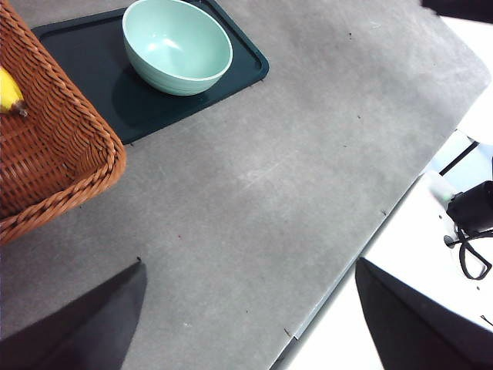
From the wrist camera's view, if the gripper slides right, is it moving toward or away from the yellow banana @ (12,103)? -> away from
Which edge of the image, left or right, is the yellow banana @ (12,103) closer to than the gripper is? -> left
